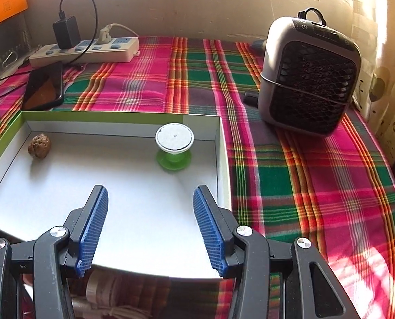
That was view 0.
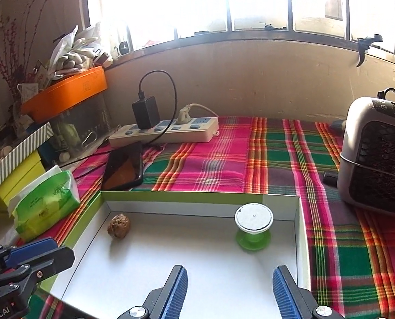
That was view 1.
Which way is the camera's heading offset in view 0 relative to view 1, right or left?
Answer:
Right.
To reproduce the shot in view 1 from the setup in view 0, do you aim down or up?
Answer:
Up.
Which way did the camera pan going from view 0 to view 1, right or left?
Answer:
Left.
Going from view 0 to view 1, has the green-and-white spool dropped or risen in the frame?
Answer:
Dropped.
